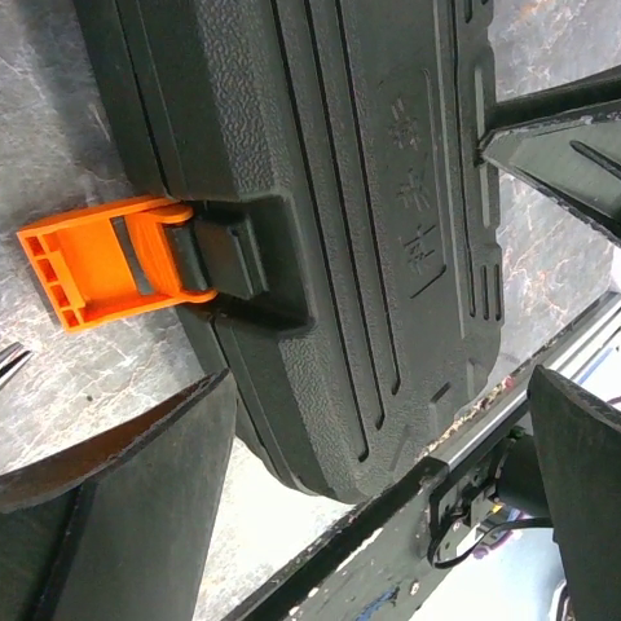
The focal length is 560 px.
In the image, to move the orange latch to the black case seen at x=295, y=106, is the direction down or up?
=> Up
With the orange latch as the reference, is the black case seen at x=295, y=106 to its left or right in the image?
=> Right
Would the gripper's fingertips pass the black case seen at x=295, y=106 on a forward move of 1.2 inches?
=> No
